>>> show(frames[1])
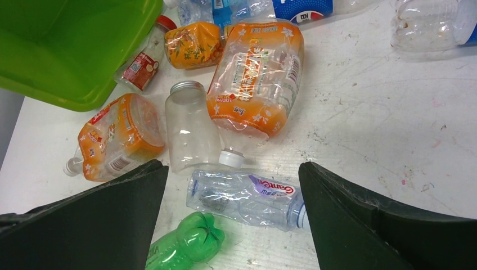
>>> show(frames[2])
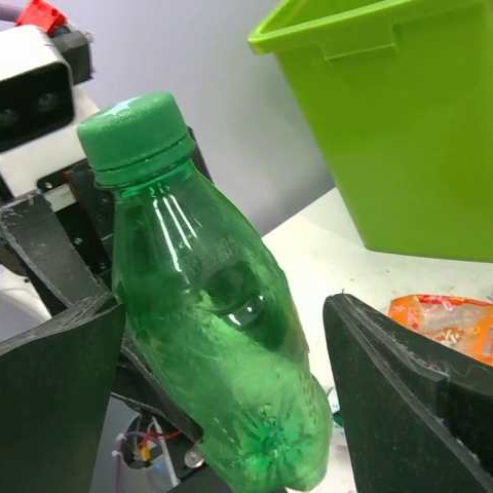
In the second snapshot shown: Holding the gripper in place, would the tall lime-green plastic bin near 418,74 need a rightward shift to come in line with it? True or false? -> False
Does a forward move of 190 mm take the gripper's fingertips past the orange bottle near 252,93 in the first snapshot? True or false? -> True
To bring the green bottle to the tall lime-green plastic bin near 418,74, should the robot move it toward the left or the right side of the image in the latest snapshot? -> Right
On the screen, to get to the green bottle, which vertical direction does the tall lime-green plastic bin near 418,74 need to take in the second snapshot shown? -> Down
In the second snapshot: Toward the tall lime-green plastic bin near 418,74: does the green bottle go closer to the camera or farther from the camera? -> Farther
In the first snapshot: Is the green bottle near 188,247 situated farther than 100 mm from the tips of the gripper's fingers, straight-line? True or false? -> True
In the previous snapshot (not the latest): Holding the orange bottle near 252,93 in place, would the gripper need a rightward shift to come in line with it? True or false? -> True
